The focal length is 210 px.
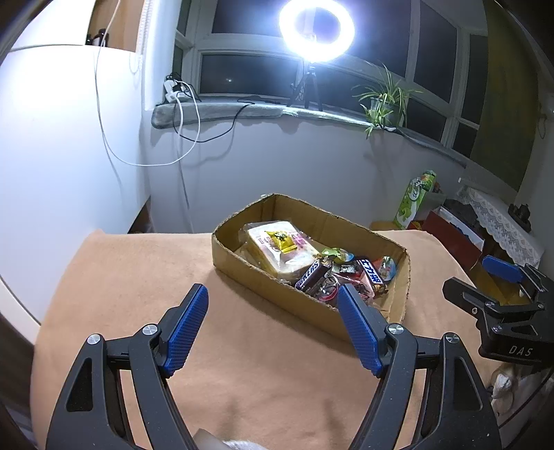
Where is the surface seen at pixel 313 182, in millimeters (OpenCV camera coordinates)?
(150, -177, 782)

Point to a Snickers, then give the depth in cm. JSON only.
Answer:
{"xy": [309, 275], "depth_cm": 25.1}

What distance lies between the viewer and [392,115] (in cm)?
62.2

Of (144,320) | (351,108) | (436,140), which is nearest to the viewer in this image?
(144,320)

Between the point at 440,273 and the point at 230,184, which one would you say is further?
the point at 230,184

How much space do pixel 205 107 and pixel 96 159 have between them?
36.8 centimetres

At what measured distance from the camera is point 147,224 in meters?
0.751

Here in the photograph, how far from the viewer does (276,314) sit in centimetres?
25.6

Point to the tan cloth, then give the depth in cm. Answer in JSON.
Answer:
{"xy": [114, 287], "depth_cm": 23.9}

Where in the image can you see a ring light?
[317, 31]

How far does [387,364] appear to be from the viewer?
57mm

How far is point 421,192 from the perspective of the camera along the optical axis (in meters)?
0.773

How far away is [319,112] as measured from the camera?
638 mm

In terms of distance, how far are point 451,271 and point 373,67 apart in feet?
5.022

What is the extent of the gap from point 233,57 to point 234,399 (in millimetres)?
1558

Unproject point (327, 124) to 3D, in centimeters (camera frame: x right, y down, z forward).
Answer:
(18.4, -36.2, 65.4)

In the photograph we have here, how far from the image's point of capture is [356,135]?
26.97 inches

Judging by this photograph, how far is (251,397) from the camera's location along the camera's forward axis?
16.6 cm

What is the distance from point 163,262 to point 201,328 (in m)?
0.130
